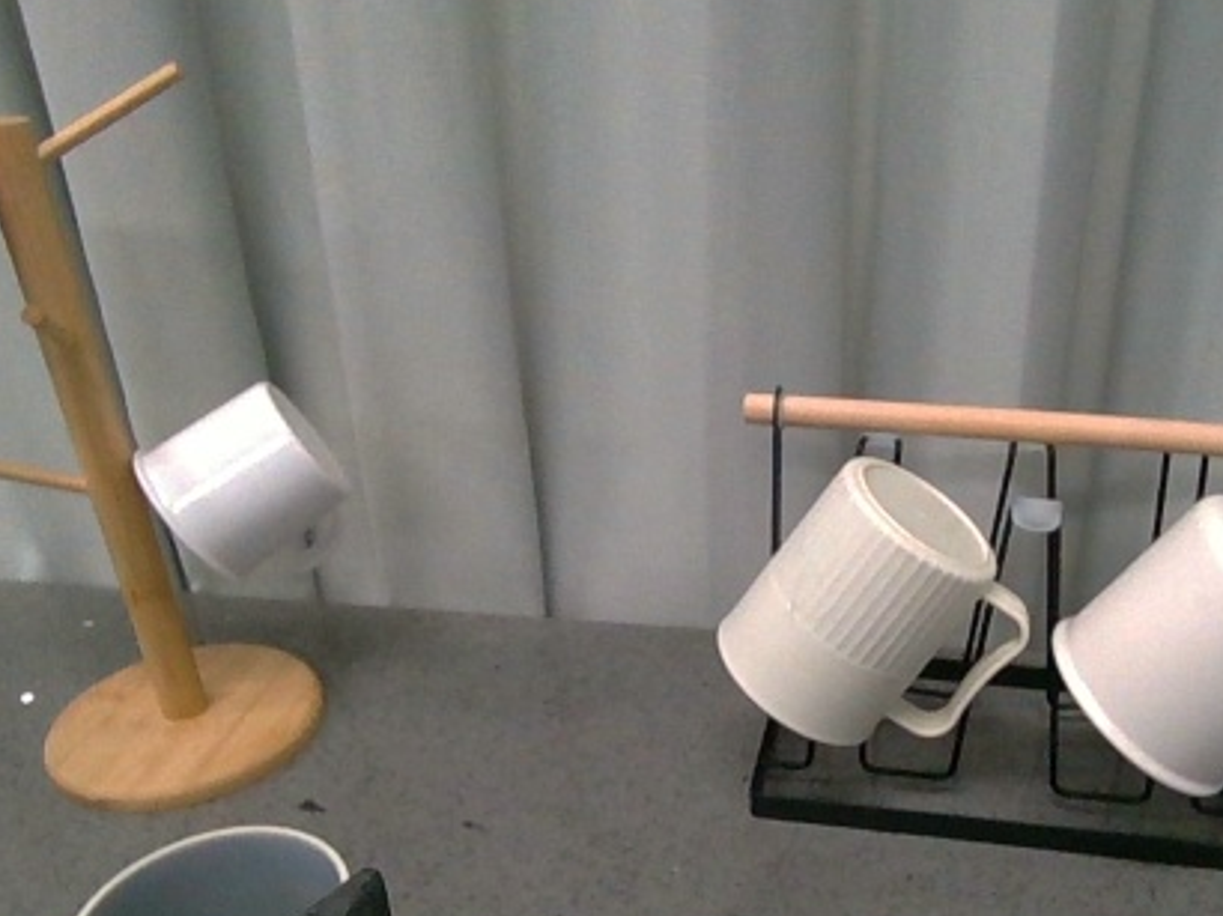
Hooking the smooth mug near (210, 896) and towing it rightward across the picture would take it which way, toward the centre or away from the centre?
Toward the centre
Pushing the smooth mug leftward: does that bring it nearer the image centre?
No
